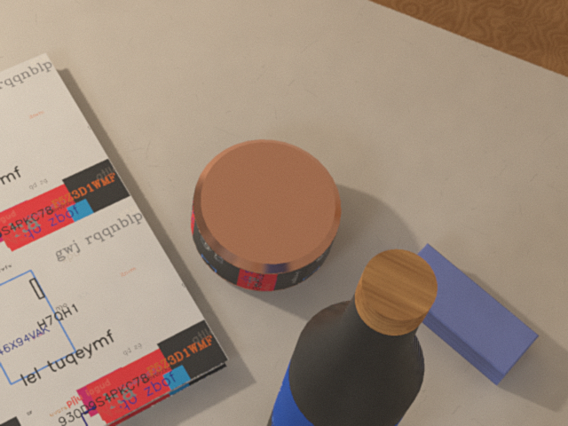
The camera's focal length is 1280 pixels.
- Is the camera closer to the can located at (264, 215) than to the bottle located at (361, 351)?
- no
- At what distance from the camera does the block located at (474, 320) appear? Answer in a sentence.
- Looking through the camera, the block located at (474, 320) is about 72.9 cm away.
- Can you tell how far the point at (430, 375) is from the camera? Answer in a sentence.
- The z-distance from the camera to the point at (430, 375) is 73.2 cm.
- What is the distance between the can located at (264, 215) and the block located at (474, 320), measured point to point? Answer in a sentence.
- Measured point to point, the can located at (264, 215) and the block located at (474, 320) are 13.3 cm apart.
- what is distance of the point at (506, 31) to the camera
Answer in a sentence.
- The distance between the lens and the point at (506, 31) is 107.5 cm.
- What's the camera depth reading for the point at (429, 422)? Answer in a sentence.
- In this image, the depth of the point at (429, 422) is roughly 72.0 cm.
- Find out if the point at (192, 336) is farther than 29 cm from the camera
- yes
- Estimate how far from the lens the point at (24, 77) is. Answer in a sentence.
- From where the picture was taken, the point at (24, 77) is about 77.2 cm away.
